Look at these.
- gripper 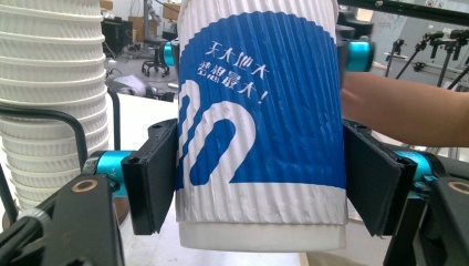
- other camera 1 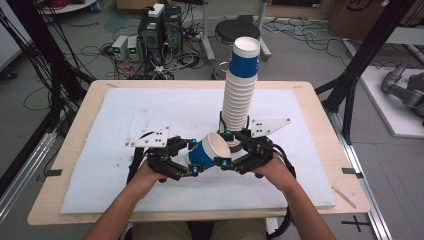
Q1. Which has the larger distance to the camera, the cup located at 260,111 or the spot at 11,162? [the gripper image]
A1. the spot at 11,162

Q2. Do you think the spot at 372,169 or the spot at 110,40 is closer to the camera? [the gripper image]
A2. the spot at 372,169

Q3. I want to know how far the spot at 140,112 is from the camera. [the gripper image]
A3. 50.4cm

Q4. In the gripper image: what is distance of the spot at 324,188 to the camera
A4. 7.3cm

